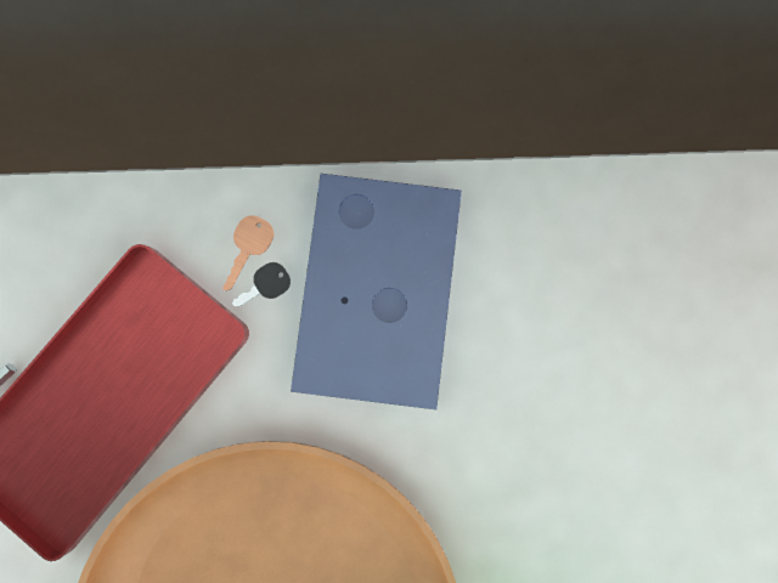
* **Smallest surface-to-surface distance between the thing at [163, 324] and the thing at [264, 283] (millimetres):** 5 millimeters
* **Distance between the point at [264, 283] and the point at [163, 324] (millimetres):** 77 millimeters
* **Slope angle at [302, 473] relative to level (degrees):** 24°
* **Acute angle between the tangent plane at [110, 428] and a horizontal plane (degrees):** 0°
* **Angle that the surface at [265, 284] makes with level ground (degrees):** 0°
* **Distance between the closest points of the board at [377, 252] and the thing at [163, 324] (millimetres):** 37 millimeters
